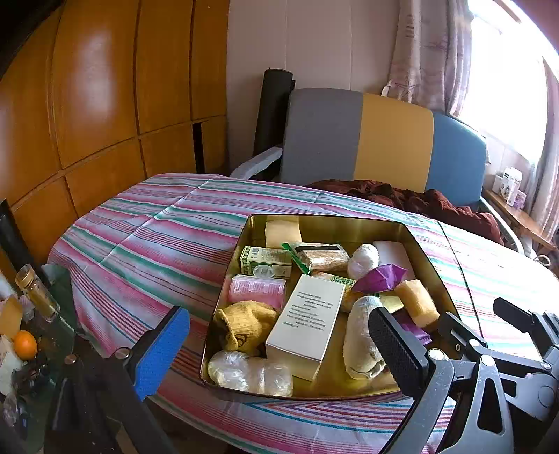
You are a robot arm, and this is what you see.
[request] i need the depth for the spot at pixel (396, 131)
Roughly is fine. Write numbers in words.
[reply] Eighty-one centimetres
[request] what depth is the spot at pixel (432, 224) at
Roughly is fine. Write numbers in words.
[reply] Forty-five centimetres
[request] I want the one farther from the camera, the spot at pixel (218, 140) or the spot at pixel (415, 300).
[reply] The spot at pixel (218, 140)
